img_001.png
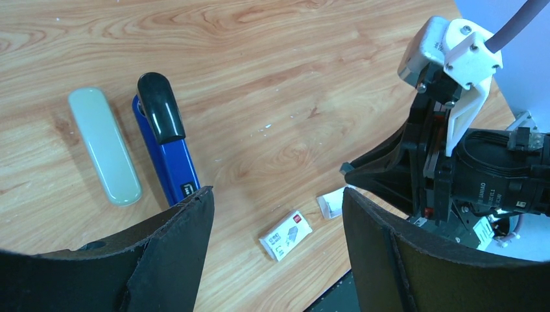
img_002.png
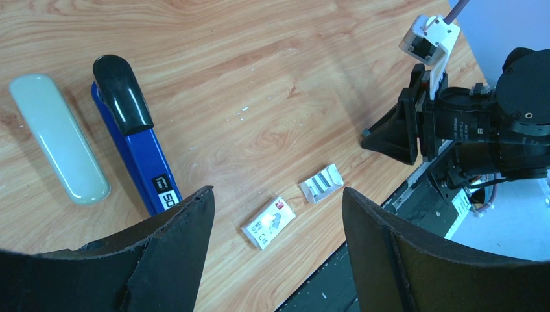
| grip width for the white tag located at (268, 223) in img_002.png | 3.1 cm |
